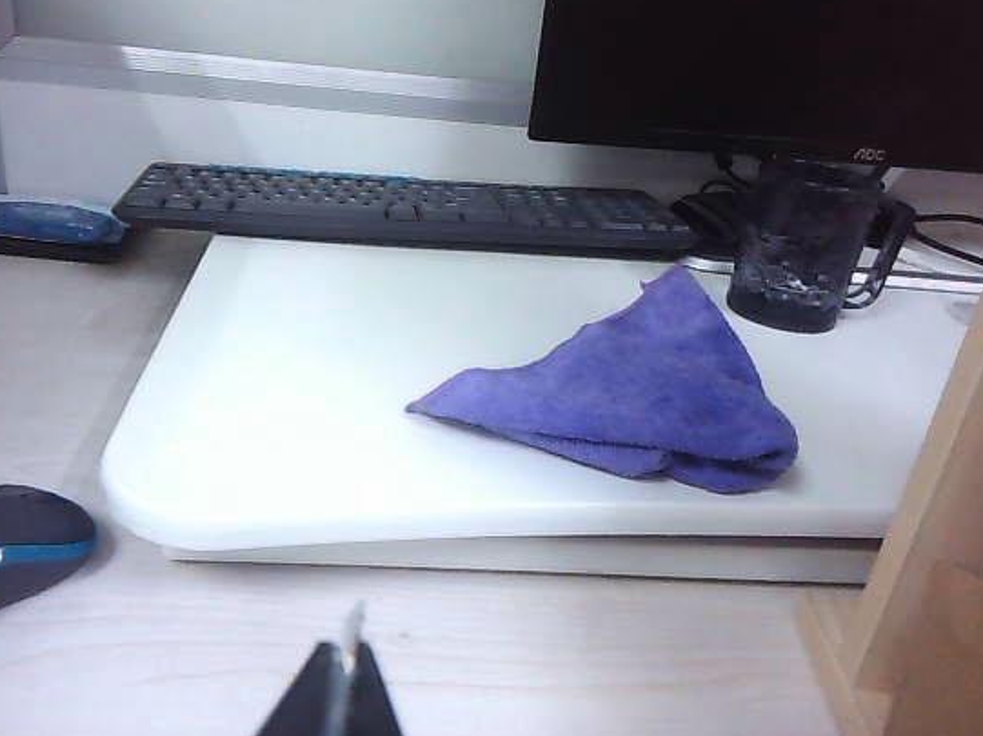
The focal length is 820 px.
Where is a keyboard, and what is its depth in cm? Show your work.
Position in the image: (228, 200)
Opposite edges: (127, 193), (687, 227)
Span in the image = sqrt((687 - 127)^2 + (227 - 193)^2) = 561 px
True span: about 43.2 cm
Distance = focal length * true span / span in the image = 820 * 43.2 / 561 = 63.1 cm
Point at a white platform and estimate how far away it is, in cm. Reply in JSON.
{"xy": [264, 446], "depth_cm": 37.6}
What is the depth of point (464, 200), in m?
0.678
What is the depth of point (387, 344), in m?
0.481
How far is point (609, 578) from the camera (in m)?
0.393
